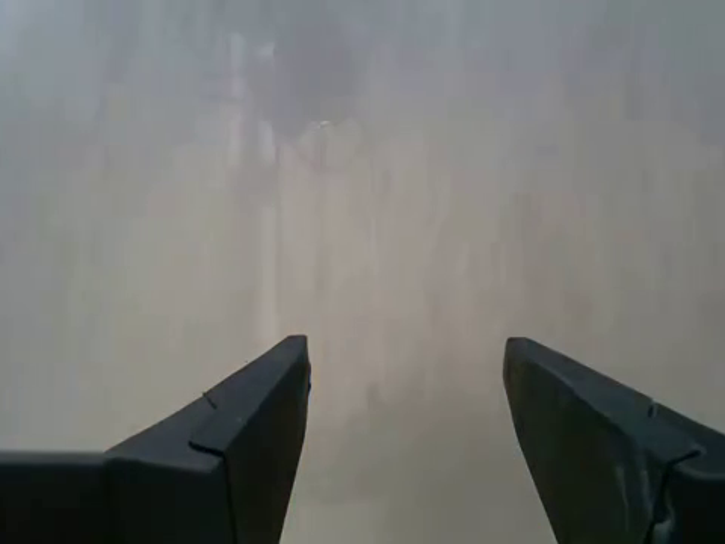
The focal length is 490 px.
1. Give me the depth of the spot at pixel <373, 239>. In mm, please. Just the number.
211
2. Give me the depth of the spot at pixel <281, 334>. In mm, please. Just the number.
204
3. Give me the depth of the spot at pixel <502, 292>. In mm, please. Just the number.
199
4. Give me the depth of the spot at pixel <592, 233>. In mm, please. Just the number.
202
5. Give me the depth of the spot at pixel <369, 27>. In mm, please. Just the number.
241
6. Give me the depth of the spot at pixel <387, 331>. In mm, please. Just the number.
200
